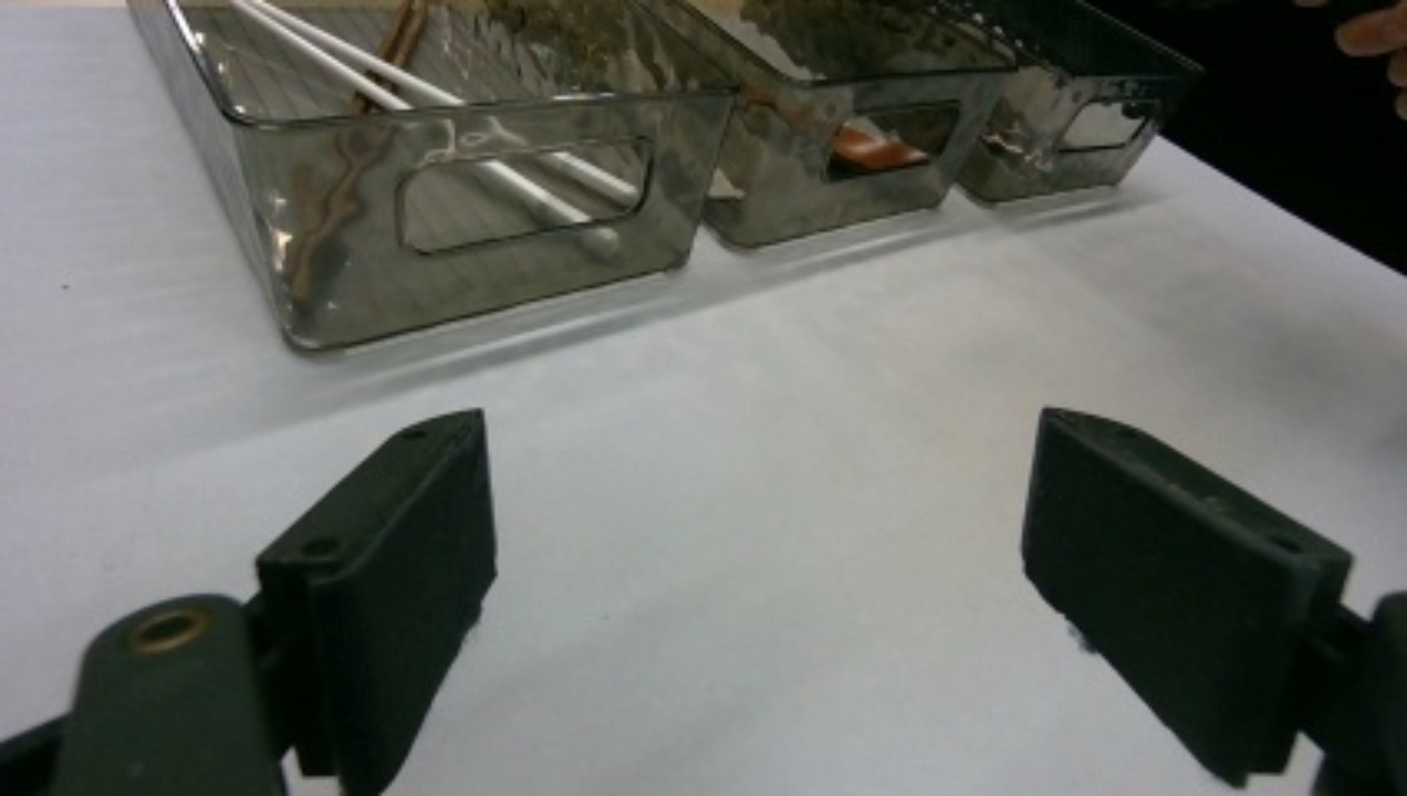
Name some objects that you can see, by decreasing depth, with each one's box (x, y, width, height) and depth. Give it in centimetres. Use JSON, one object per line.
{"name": "transparent gray plastic bin", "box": [959, 0, 242, 202], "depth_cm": 37.2}
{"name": "white stick", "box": [239, 0, 401, 206], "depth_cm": 30.8}
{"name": "white stick", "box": [229, 0, 392, 259], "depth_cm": 29.0}
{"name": "transparent gray plastic bin", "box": [657, 0, 355, 245], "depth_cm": 28.0}
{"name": "transparent gray plastic bin", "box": [129, 0, 608, 348], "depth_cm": 21.8}

